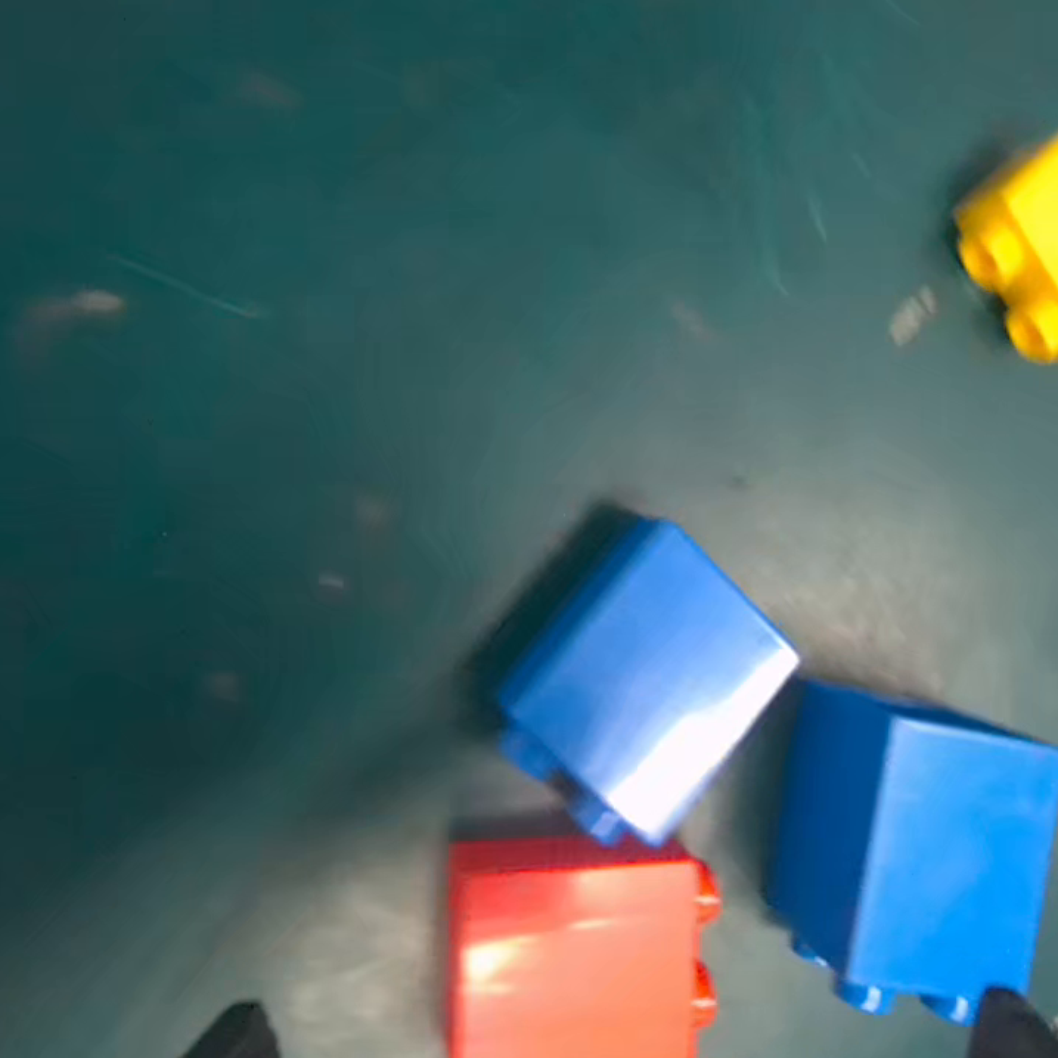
If a pan meant to centre the blue brick located at <908, 878> went the wrong way, which edge of the view would the blue brick located at <908, 878> drift toward, left or right? Answer: right
One statement says the yellow lego located at <1055, 251> is right of the image centre; another says it is left. Which should be accepted, the second or the first? Answer: the first
With the camera turning rightward, would whatever is at the centre of the current view leave the shot earlier or later than the yellow lego located at <1055, 251>? Answer: earlier
